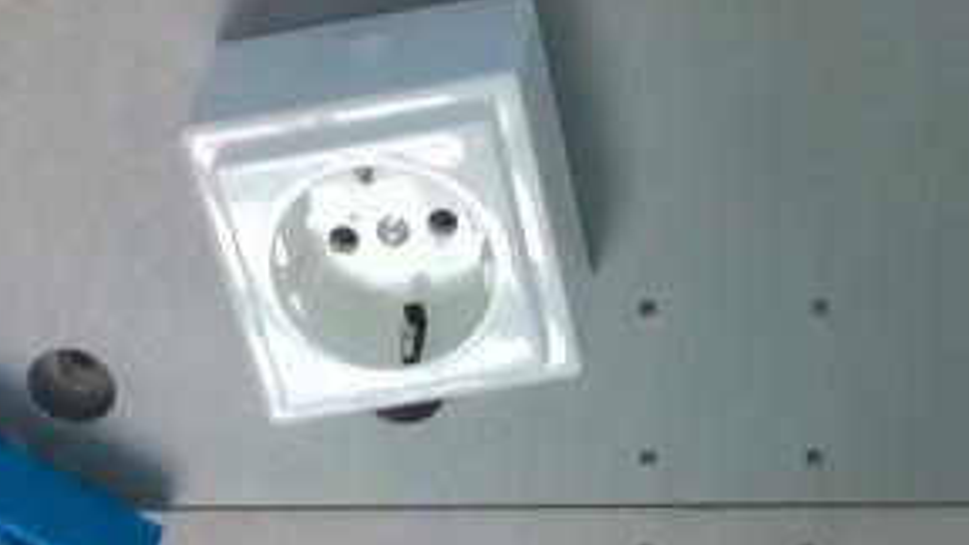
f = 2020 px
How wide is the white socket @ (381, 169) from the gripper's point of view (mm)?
67
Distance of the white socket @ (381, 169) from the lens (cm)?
36.8
